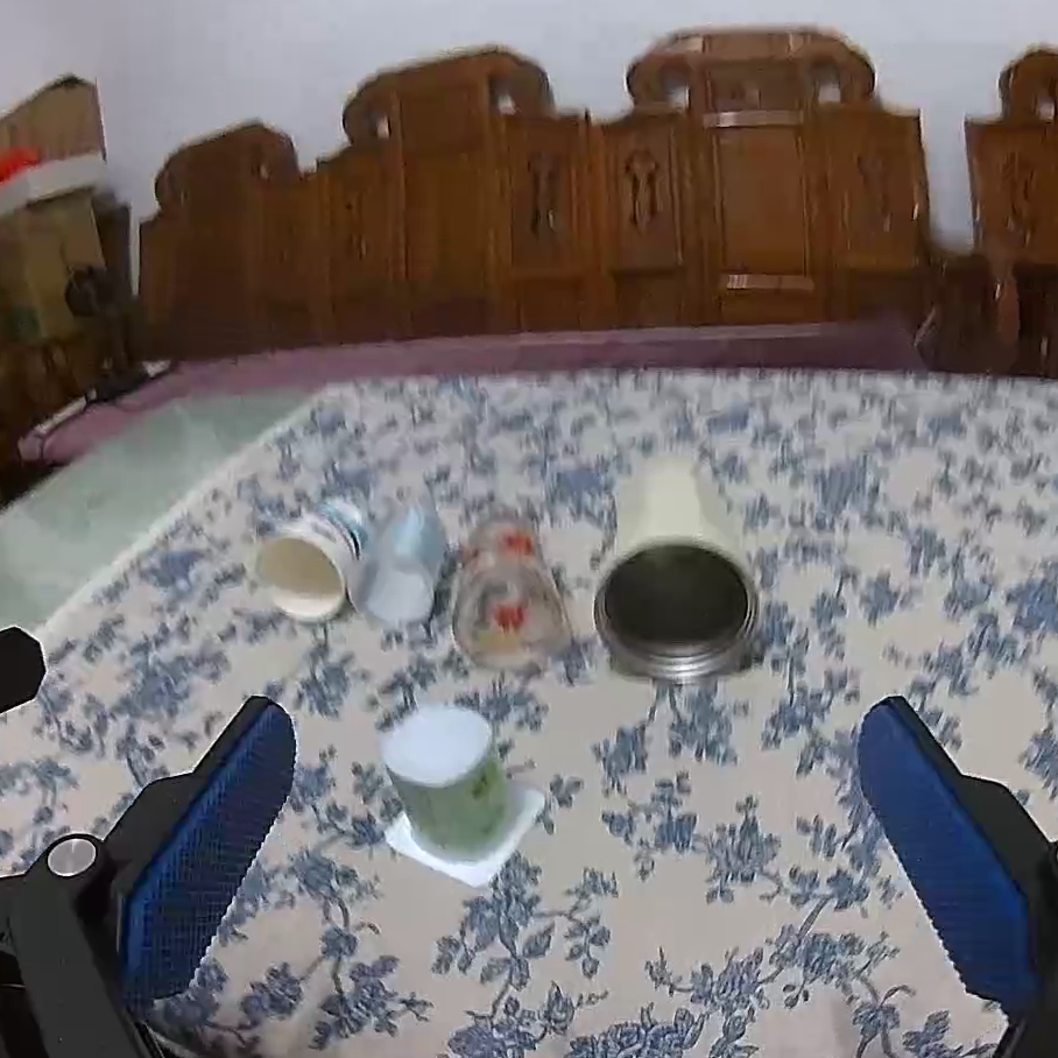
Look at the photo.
> What's the actual width across the paper cup at 311,562? (Unit: inches) Digits only.
2.5
> For the log: distance between the paper cup at 311,562 and the white coaster at 524,804? (Unit: inches) Digits only.
9.5
> What's the distance to the white coaster at 524,804 from the camera position? (Unit: inches) Digits only.
13.1
